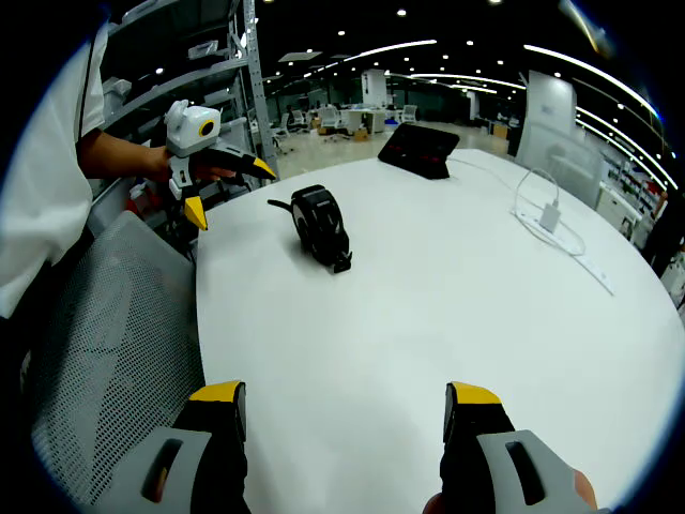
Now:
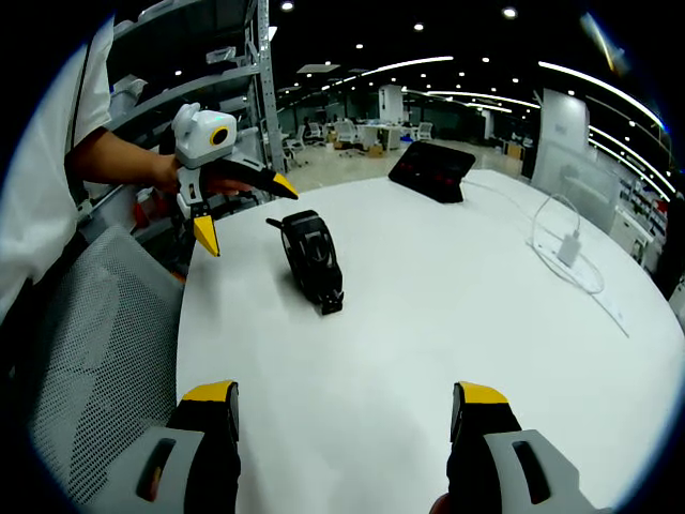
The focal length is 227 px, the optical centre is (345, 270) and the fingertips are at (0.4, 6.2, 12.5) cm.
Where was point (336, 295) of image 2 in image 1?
[344, 256]
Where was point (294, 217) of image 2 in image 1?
[304, 191]
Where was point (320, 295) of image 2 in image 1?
[331, 256]
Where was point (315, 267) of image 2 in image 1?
[326, 231]
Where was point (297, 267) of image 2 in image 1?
[308, 235]
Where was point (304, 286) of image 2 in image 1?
[316, 250]
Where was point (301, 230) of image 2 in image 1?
[312, 201]
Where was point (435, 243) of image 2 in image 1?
[426, 213]
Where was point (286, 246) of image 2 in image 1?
[296, 218]
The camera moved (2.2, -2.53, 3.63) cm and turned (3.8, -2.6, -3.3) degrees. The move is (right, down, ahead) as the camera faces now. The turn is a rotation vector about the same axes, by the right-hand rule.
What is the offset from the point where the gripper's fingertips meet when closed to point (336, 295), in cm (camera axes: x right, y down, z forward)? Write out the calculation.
Same point in image 1: (344, 256)
Lens distortion: small
Without the rotation = (344, 256) rotated by (-3.8, 2.6, 3.3) degrees = (355, 271)
Disparity in y = 271 - 295 = -24 px
Pixels from centre = 271 - 270 = 1 px
Depth = (focal length * move down - pixels from centre * move ahead) / disparity = (227 * (-2.53) - 1 * 3.63) / (-24) = (-574.31 - 3.63) / (-24) = -577.94 / (-24) = 24.1 cm
Right of the camera = (x - centre x) * depth / focal length = (336 - 345) * 24.1 / 227 = -1.0 cm
Down from the camera = (y - centre y) * depth / focal length = (295 - 270) * 24.1 / 227 = 2.7 cm
Offset = (right, down, depth) - fingertips = (-1.0, 2.7, 24.1) - (0.4, 6.2, 12.5) = (-1.4, -3.5, 11.6) cm
Would closing now pinch that exact spot? no
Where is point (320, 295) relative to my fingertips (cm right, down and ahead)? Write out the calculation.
Same point in image 1: (331, 256)
Lens distortion: small
Without the rotation = (331, 256) rotated by (-3.8, 2.6, 3.3) degrees = (342, 271)
Disparity in y = 271 - 295 = -24 px
Pixels from centre = 271 - 270 = 1 px
Depth = (focal length * move down - pixels from centre * move ahead) / disparity = (227 * (-2.53) - 1 * 3.63) / (-24) = (-574.31 - 3.63) / (-24) = -577.94 / (-24) = 24.1 cm
Right of the camera = (x - centre x) * depth / focal length = (320 - 345) * 24.1 / 227 = -2.7 cm
Down from the camera = (y - centre y) * depth / focal length = (295 - 270) * 24.1 / 227 = 2.7 cm
Offset = (right, down, depth) - fingertips = (-2.7, 2.7, 24.1) - (0.4, 6.2, 12.5) = (-3.1, -3.5, 11.6) cm
Would closing now pinch that exact spot? no
